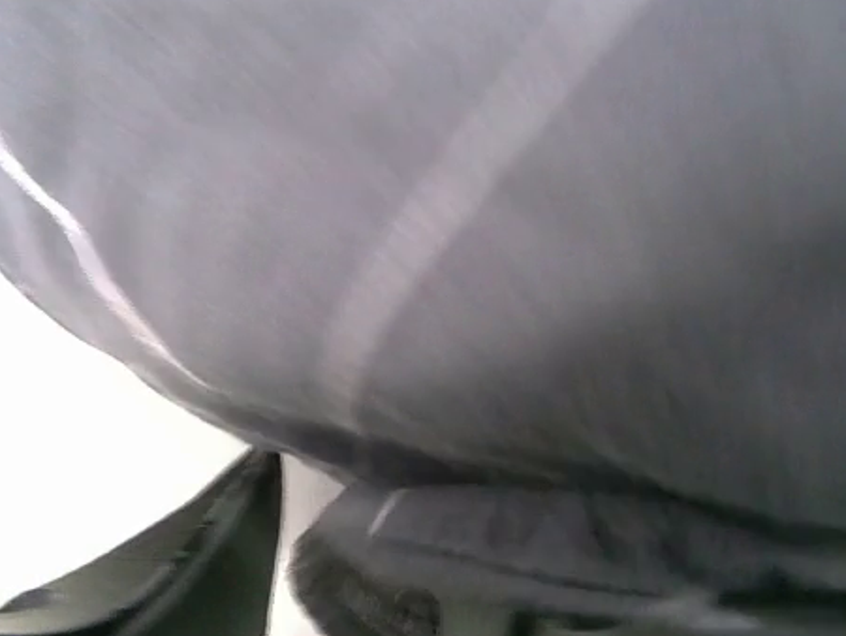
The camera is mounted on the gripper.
> Tell me if the pillowcase seen at <538, 194> is further right than the fingers.
Yes.
> Estimate depth: the pillowcase seen at <538, 194>. [centimetres]
8.8 centimetres.
